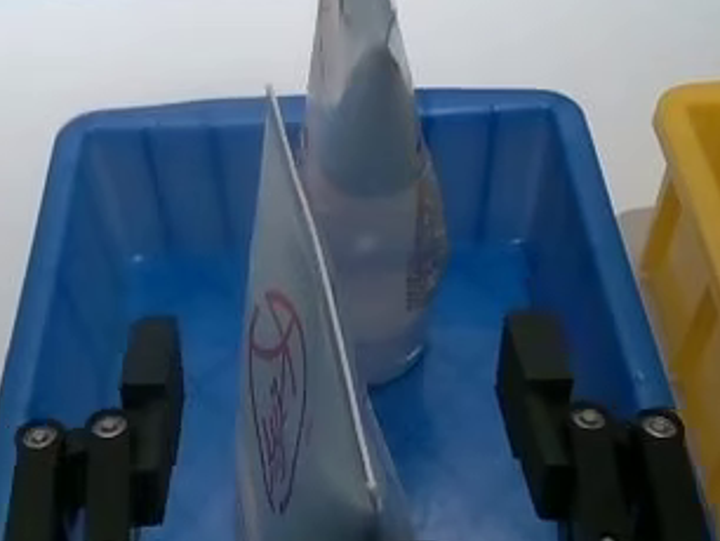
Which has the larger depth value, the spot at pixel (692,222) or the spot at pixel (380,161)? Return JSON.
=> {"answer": "spot at pixel (692,222)"}
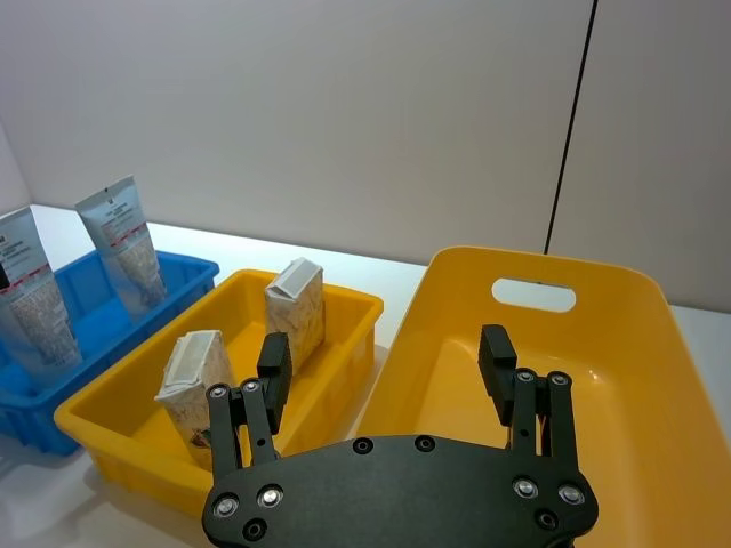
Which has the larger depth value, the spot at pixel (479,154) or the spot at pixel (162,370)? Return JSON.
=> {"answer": "spot at pixel (479,154)"}
